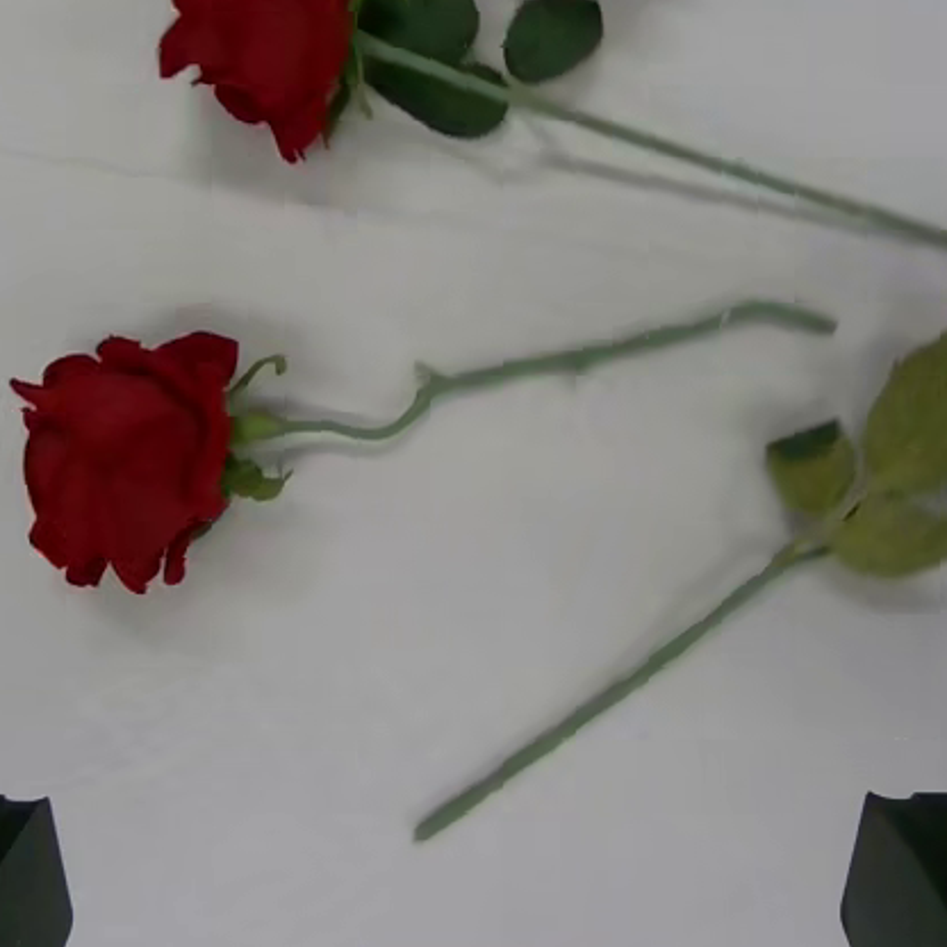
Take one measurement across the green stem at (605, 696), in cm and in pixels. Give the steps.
True span ≈ 18.1 cm
Endpoints: (415, 835), (807, 549)
Span in pixels = √((807 - 415)² + (835 - 549)²) = 485 px
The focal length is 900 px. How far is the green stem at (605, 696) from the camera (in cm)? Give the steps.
Depth = focal length × true span / span in pixels = 900 × 18.1 / 485 = 33.6 cm
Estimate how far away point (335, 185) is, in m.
0.35
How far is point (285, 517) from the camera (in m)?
0.33
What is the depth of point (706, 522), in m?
0.34
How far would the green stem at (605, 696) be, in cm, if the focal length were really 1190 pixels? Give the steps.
Depth = focal length × true span / span in pixels = 1190 × 18.1 / 485 = 44.4 cm
